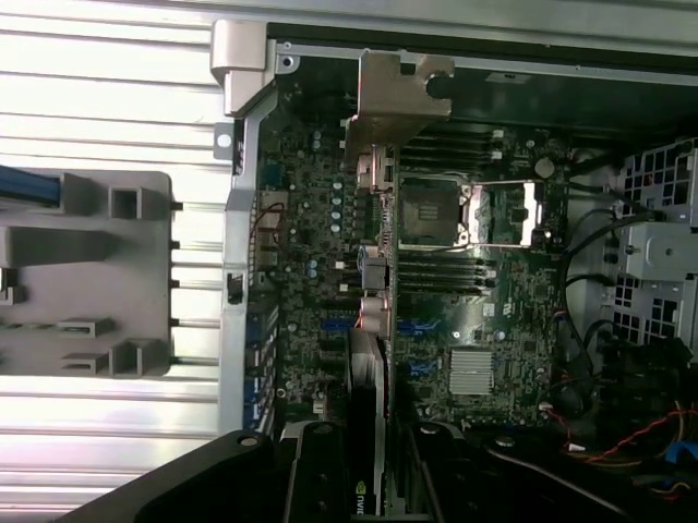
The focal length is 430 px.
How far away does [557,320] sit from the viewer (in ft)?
1.432

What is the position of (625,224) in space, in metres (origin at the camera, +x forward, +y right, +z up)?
(0.377, 0.246, 0.037)

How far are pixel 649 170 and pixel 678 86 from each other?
14.5 centimetres

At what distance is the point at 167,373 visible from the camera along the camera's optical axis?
1.456 feet

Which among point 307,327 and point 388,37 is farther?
point 307,327

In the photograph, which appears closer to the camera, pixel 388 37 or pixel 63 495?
pixel 388 37

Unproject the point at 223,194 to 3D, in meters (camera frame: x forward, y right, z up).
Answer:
(0.437, -0.127, 0.073)

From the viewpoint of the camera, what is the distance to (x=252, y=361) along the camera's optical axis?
0.314m

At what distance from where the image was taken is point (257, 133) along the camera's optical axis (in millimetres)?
284

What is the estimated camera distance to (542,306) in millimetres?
436

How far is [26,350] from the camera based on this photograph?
42.9cm

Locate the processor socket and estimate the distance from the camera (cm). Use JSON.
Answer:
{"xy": [431, 213], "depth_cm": 42.4}

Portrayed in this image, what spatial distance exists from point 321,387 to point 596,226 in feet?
1.074

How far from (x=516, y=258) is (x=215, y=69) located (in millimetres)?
323

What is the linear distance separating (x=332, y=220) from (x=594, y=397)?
12.33 inches

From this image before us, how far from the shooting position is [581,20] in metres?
0.432

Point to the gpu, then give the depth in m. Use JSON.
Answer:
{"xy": [369, 360], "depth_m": 0.142}

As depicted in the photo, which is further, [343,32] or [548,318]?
[548,318]

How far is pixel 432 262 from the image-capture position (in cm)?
42.7
